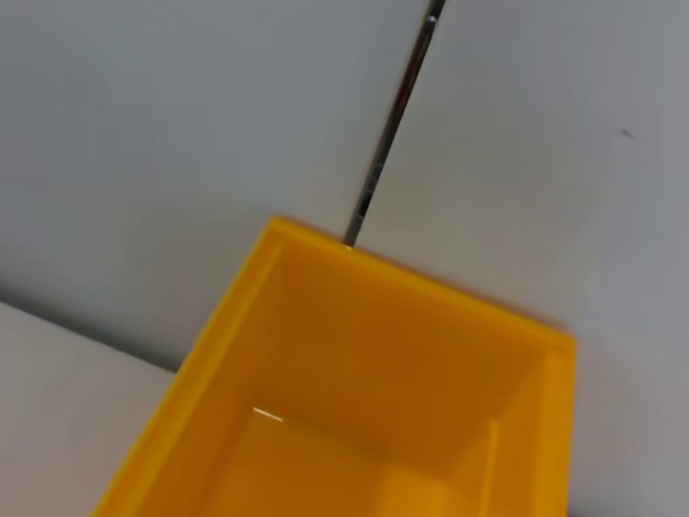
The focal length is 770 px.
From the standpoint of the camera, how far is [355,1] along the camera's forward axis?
0.867 ft

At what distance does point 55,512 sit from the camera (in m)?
0.339

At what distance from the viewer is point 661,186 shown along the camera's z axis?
28.0 cm

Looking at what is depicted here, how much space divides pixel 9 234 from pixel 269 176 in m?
0.150

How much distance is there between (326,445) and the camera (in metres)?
0.395

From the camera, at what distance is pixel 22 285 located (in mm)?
410

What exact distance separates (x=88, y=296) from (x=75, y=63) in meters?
0.135

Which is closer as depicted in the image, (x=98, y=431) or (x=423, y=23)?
(x=423, y=23)

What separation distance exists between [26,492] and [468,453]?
20.0cm

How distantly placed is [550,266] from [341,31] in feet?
0.420

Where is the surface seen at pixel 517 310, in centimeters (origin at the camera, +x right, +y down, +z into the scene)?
(7.6, 2.3, 33.6)

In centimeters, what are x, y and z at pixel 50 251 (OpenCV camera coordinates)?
(-14.6, -0.4, 38.9)

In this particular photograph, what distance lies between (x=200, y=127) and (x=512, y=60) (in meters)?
0.129

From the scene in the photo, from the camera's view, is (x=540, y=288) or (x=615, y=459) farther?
(x=615, y=459)

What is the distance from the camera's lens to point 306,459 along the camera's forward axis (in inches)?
15.24

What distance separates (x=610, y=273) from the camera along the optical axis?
311mm

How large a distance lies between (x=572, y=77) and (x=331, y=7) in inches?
3.39

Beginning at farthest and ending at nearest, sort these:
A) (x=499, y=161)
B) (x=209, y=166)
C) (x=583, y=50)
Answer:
(x=209, y=166), (x=499, y=161), (x=583, y=50)

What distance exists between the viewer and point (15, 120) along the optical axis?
1.100ft

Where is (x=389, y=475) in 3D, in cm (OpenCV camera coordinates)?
(2.3, 11.0, 39.3)

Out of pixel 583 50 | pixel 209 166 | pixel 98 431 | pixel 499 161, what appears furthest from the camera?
pixel 98 431

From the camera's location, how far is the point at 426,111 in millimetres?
285

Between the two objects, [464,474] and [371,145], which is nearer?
[371,145]
